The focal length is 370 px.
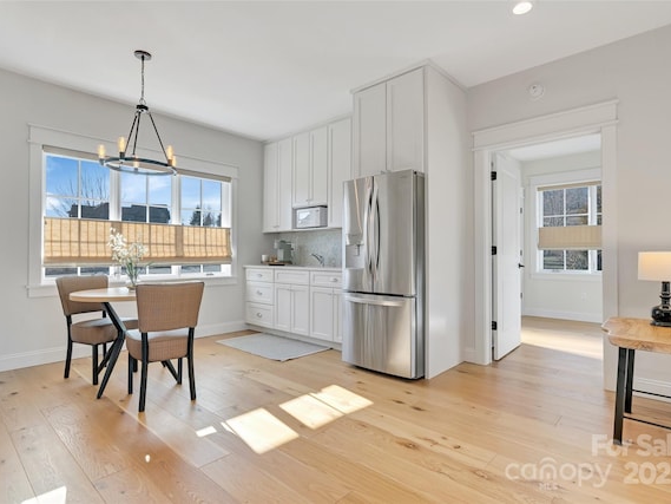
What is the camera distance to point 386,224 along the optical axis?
3.29 m

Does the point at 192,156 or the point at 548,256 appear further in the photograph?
the point at 548,256

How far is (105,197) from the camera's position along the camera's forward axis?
163 inches

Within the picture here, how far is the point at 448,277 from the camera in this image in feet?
11.5

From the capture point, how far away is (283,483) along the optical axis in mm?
1772

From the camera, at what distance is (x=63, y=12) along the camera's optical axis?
103 inches

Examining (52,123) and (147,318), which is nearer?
(147,318)

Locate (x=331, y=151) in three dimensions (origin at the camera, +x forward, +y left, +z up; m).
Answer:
(4.67, 0.04, 1.27)

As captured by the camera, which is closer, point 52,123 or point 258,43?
point 258,43

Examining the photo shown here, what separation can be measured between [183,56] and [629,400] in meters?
4.33

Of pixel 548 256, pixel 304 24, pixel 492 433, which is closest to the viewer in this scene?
pixel 492 433

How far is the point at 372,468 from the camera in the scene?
74.7 inches

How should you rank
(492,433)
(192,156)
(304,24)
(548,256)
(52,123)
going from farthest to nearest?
(548,256), (192,156), (52,123), (304,24), (492,433)

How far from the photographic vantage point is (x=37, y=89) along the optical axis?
3.62 m

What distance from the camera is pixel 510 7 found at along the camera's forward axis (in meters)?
2.52

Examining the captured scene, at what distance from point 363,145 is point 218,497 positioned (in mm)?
3078

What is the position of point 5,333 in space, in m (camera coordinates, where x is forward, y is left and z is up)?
(3.45, 3.09, -0.76)

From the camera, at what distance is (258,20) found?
8.80 ft

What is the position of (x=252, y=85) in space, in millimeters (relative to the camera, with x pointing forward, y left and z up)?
(3744, 841, 1694)

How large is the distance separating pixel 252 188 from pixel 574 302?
18.4ft

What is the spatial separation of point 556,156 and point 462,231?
12.8 feet

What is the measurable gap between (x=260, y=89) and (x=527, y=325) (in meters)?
5.18

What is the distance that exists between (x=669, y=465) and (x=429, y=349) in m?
1.63
